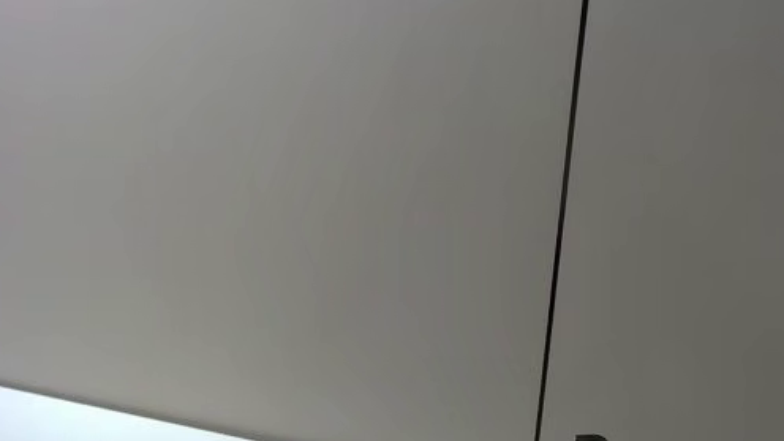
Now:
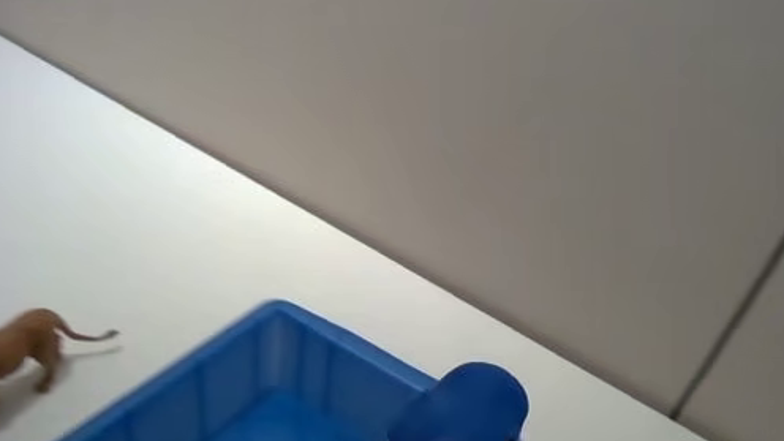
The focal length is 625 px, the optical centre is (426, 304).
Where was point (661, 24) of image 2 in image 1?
[408, 216]
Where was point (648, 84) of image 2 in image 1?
[415, 257]
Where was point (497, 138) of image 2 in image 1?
[321, 322]
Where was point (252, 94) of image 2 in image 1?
[106, 340]
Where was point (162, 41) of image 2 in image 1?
[11, 317]
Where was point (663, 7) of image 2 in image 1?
[404, 205]
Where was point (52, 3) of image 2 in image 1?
out of view
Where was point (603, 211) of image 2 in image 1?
[418, 354]
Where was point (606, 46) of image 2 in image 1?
[376, 239]
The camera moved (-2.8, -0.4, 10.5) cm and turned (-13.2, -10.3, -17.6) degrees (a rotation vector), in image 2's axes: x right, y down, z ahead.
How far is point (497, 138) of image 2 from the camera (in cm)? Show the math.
Same point in image 1: (321, 322)
Lens distortion: small
With the camera's turn undone = (321, 322) rotated by (13.2, 10.3, 17.6) degrees = (454, 163)
Disparity in x = 454 - 497 = -43 px
Pixels from centre = 454 - 426 = 28 px
Depth = (focal length * move right - pixels from centre * move ahead) / disparity = (625 * (-2.8) - 28 * 10.5) / (-43) = (-1750 - 294) / (-43) = -2044 / (-43) = 47.5 cm
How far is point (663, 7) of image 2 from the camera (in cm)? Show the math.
Same point in image 1: (404, 205)
Lens distortion: small
With the camera's turn undone = (404, 205) rotated by (13.2, 10.3, 17.6) degrees = (575, 64)
Disparity in x = 575 - 663 = -88 px
Pixels from centre = 575 - 426 = 149 px
Depth = (focal length * move right - pixels from centre * move ahead) / disparity = (625 * (-2.8) - 149 * 10.5) / (-88) = (-1750 - 1564.5) / (-88) = -3314.5 / (-88) = 37.7 cm
